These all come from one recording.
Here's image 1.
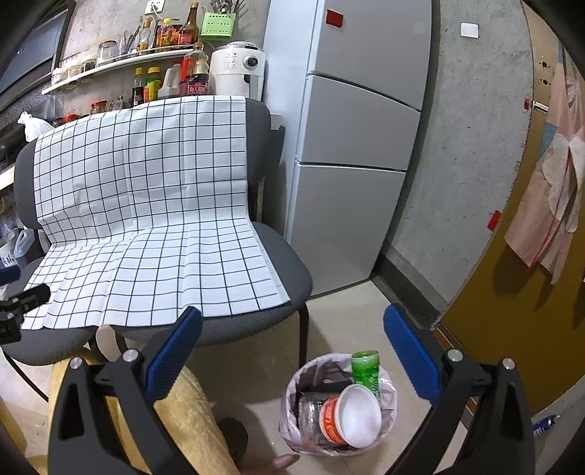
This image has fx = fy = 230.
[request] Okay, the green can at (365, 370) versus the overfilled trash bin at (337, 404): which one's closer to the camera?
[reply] the overfilled trash bin
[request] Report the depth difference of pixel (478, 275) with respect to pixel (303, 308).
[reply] 214 mm
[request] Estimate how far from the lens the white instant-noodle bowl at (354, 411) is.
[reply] 381 mm
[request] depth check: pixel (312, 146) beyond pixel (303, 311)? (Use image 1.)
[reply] yes
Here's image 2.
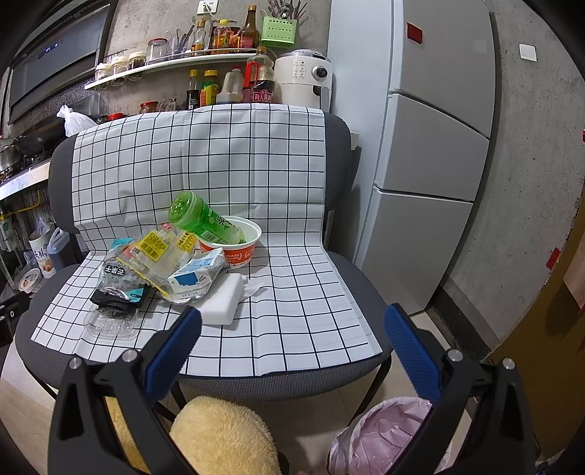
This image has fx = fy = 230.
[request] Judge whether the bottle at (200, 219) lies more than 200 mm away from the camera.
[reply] yes
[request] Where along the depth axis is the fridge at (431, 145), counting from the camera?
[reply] 493 mm
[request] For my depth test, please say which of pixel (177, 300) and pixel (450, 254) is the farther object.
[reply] pixel (450, 254)
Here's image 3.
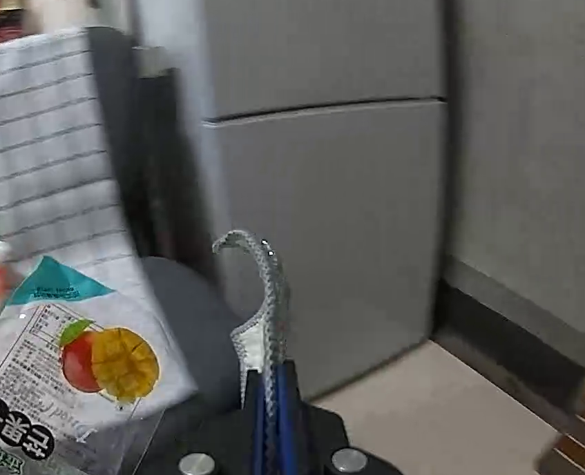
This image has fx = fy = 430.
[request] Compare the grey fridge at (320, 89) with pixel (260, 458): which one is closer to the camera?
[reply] pixel (260, 458)
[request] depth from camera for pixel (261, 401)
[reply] 102 mm
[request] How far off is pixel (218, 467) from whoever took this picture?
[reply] 75 mm
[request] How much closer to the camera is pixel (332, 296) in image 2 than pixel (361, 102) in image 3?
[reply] 285 mm
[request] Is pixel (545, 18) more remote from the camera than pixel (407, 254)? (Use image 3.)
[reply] no
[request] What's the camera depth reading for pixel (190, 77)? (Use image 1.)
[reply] 563 mm
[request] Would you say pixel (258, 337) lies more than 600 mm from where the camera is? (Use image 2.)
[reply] no
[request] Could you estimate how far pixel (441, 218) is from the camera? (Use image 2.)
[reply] 649 mm
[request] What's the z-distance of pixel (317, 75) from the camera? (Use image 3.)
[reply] 639 mm
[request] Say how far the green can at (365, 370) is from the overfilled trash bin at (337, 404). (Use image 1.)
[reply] 120 mm
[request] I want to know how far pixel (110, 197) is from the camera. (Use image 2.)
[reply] 407 mm
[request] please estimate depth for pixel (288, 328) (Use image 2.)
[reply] 343 mm
